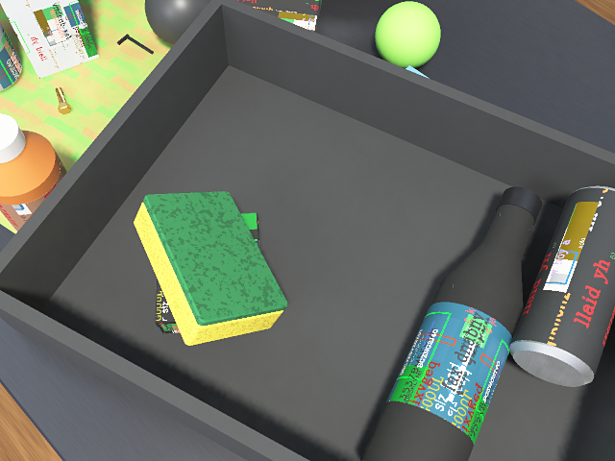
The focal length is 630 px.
Is the ball near (407,35) farther from the camera than the sponge near (208,265), or is it the other way around?
ball
Is the bolt near (62,104) farther from the camera than the can near (572,294), or is it the other way around?
bolt
Is the point at (395,17) farther from the camera than the point at (270,431), or is it the other way around?
point at (395,17)
Is the point at (308,158) farther from the camera than the point at (73,182), or is it the other way around?
point at (308,158)
